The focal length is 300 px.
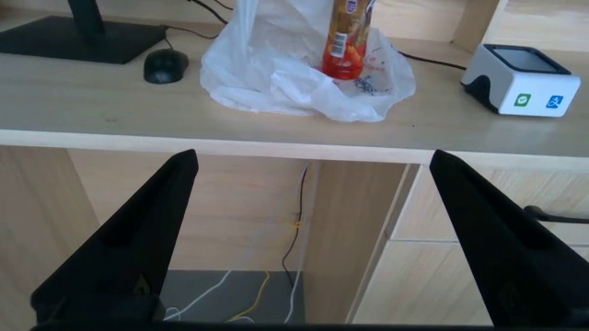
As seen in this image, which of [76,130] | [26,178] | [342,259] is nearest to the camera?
[76,130]

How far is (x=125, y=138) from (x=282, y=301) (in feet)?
3.337

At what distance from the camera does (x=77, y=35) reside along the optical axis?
0.514m

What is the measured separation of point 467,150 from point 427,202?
0.269 ft

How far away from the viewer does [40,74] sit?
0.404 meters

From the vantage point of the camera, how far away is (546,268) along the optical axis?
75 mm

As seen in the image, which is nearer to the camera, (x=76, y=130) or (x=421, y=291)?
(x=76, y=130)

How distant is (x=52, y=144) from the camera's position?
30.7 centimetres

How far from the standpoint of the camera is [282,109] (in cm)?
35.9

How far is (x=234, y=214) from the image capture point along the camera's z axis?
1.055 m

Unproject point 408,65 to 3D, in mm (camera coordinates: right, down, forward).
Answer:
(171, -167, 465)

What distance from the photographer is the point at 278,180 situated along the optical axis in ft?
3.143

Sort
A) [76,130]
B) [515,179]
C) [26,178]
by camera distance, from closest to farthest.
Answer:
[76,130], [515,179], [26,178]

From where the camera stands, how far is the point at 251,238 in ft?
3.720

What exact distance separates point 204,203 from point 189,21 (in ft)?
1.856

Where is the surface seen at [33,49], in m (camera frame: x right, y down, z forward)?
(-0.401, -0.191, 0.456)

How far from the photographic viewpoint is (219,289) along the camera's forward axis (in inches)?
46.66

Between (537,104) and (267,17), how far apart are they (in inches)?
17.46

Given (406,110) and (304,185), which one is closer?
(406,110)

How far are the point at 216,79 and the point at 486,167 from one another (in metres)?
0.347

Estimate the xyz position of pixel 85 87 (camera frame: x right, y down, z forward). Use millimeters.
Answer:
(-271, -111, 383)

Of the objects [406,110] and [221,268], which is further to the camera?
[221,268]

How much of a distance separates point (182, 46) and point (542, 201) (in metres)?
0.612
